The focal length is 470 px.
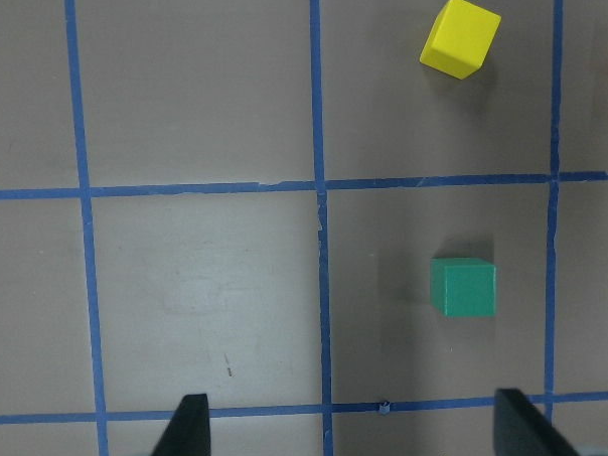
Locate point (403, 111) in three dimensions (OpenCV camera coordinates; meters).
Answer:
(0.101, -0.119, 0.474)

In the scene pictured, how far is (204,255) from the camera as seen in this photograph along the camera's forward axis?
48.4 centimetres

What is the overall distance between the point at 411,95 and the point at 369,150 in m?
0.069

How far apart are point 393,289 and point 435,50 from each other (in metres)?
0.236

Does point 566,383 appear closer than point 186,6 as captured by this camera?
No

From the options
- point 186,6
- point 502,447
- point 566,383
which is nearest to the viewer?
point 502,447

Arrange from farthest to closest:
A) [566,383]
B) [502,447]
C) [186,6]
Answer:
1. [566,383]
2. [186,6]
3. [502,447]

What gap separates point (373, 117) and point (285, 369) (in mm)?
279

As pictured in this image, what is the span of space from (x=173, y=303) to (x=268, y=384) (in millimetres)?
131

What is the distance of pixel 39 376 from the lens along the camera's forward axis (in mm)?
493

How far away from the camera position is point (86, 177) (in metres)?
0.478

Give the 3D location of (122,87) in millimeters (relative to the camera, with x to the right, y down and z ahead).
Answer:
(-181, -141, 471)

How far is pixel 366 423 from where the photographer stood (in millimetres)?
499

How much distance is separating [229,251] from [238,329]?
0.084 meters

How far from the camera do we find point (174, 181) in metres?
0.478

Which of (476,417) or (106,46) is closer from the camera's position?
(106,46)

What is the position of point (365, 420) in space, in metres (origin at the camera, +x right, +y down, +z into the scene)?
(0.067, 0.207, 0.498)

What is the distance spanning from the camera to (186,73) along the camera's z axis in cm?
47.0

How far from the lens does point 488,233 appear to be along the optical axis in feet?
1.587

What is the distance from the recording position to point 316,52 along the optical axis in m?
0.469

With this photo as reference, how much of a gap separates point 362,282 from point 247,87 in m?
0.232

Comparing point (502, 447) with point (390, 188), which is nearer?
point (502, 447)

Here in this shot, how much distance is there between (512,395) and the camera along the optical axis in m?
0.135
